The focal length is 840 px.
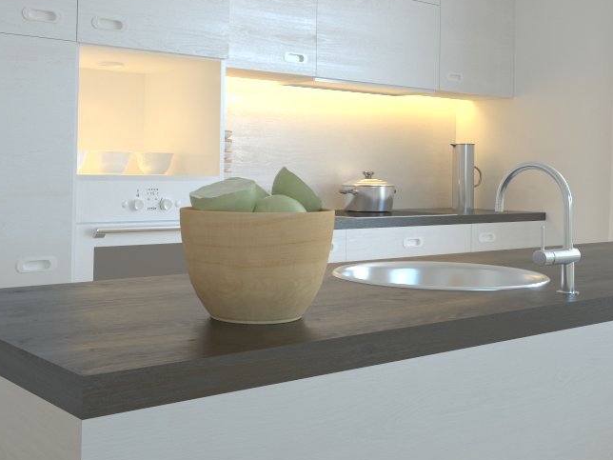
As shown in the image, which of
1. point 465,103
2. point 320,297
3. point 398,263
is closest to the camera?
point 320,297

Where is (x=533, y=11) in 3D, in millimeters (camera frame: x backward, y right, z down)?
(-4363, 1191, -1141)

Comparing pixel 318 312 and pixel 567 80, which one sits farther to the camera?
pixel 567 80

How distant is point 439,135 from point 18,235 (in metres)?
2.73

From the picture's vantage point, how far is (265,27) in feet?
11.1

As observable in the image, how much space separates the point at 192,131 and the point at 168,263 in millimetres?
549

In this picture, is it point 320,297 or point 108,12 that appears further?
point 108,12

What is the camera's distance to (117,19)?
2732mm

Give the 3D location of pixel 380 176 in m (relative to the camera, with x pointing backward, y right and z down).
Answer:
(-4.42, 0.39, -0.28)

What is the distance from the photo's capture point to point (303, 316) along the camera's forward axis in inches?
44.5

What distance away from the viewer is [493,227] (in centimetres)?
410

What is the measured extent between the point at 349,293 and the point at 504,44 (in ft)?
11.1

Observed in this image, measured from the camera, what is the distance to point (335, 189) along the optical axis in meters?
4.22

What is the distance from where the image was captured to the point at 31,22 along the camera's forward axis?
2545mm

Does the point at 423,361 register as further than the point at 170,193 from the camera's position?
No

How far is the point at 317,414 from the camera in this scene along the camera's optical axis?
98 centimetres

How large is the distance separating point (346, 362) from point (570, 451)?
0.51 m

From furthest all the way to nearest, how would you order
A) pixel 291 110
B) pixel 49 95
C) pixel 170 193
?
pixel 291 110 → pixel 170 193 → pixel 49 95

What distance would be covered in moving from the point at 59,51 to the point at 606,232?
9.04 ft

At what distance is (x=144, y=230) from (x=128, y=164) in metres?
0.38

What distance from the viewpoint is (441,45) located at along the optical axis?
409 cm

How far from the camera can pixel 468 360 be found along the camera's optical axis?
1153mm

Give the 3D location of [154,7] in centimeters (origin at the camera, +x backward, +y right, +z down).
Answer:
(-282, -52, -76)
